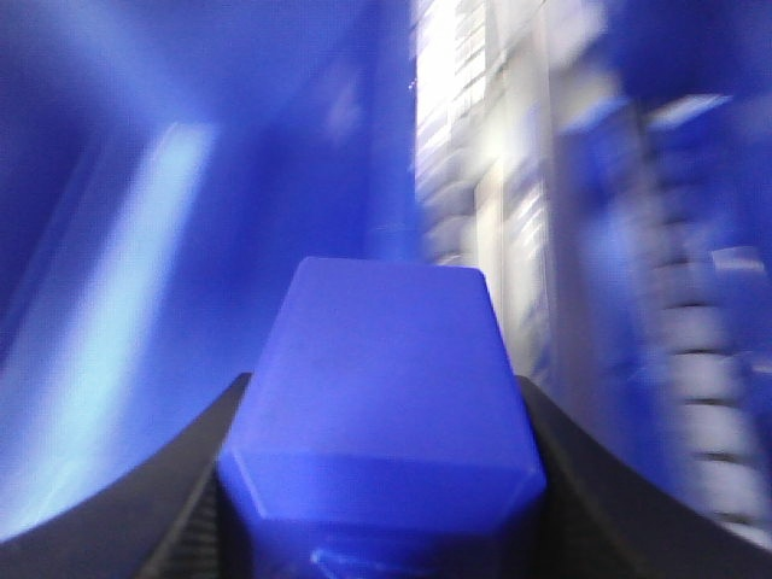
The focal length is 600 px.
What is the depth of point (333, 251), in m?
0.469
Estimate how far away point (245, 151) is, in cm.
53.6
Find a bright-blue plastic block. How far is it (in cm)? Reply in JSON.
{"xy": [379, 457], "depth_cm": 8.1}
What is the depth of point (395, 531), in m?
0.081
